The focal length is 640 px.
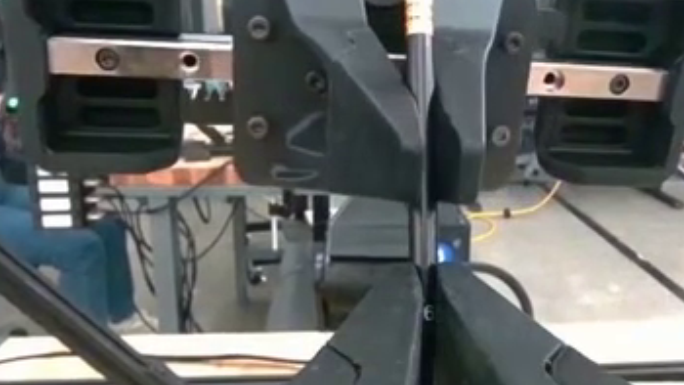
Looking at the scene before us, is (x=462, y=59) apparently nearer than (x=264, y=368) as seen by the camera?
Yes

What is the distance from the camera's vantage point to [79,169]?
17.5 cm

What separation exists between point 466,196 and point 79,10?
0.12m

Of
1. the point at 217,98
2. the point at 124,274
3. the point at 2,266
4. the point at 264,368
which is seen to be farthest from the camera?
the point at 124,274

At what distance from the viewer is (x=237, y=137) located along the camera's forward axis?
0.16 metres

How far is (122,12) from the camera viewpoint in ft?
0.57

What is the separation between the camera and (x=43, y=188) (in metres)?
1.60

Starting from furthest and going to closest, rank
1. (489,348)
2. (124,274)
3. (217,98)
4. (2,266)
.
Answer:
(124,274)
(2,266)
(217,98)
(489,348)

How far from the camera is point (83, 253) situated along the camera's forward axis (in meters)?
1.66

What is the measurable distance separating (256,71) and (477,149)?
0.239ft

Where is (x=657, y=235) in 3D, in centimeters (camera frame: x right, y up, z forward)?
(181.0, -24.5, 353.3)

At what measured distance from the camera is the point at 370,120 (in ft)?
0.37

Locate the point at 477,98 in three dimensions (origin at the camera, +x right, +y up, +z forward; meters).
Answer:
(0.024, 0.017, 0.112)

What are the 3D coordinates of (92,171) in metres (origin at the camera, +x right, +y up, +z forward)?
(-0.067, 0.006, 0.175)

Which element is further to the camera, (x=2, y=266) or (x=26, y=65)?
(x=2, y=266)

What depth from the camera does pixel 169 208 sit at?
5.306 feet

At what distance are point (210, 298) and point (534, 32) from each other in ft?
8.25

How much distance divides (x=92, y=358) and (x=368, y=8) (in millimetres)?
369

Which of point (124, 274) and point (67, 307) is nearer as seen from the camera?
point (67, 307)

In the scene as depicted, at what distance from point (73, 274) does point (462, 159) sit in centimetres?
172.2

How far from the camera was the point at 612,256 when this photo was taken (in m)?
3.21

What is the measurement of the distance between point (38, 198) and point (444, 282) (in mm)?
1682

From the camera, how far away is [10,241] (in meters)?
1.64
